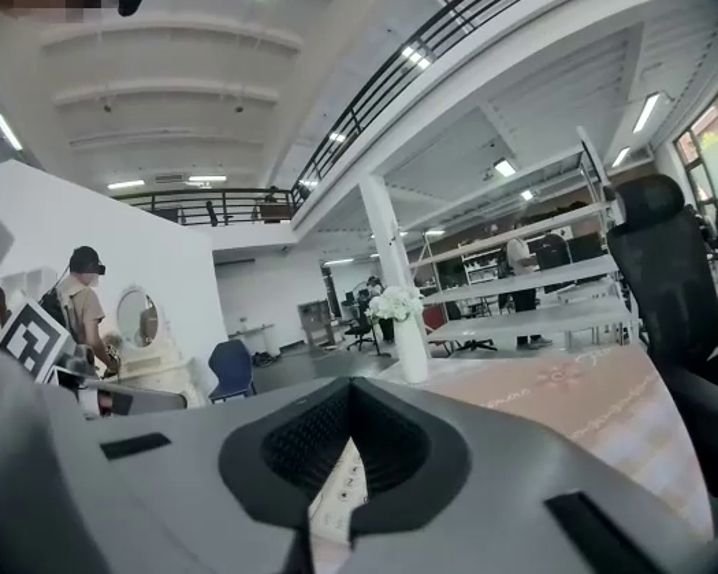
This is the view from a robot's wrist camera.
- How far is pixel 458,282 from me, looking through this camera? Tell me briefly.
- About 21.9 ft.
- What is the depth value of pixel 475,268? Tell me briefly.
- The depth is 20.6 ft.
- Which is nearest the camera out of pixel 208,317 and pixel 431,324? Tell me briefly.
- Pixel 208,317 is in front.
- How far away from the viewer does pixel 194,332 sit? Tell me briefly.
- The camera is 6.0 ft from pixel 194,332.
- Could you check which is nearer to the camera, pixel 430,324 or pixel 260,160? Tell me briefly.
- Closer: pixel 430,324
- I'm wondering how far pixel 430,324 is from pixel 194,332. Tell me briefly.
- Just about 8.7 ft.
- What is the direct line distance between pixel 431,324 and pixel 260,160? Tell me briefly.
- I get 23.3 ft.
